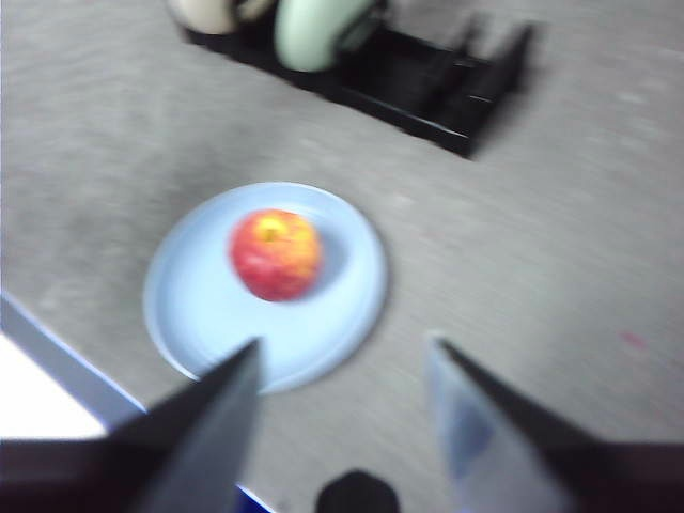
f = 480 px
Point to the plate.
342,299
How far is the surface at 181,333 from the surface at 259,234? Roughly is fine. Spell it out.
thirteen centimetres
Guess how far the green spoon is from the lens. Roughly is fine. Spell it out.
green spoon not found
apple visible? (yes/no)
yes
